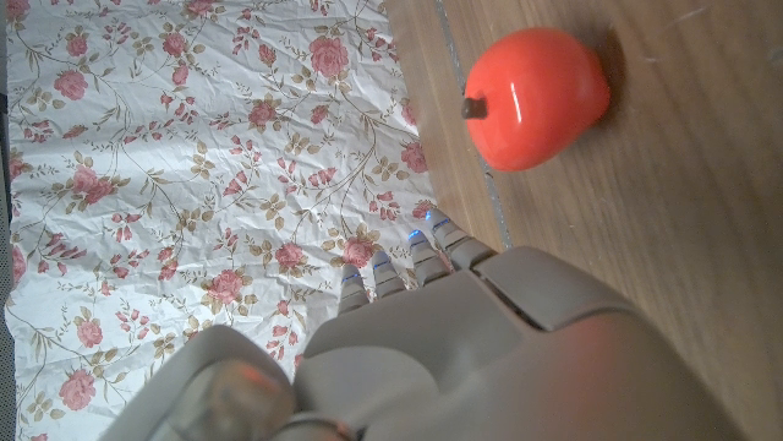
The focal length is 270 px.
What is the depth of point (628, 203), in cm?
12.5
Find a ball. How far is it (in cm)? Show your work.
Pixel: (537, 96)
Edges: (496, 41), (566, 146)
Apparent span = sqrt((566 - 496)^2 + (146 - 41)^2) = 126 px
Actual span ≈ 5.0 cm
Depth = focal length * actual span / apparent span = 270 * 5.0 / 126 = 10.7 cm
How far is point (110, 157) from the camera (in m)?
0.554
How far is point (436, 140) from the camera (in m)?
0.427
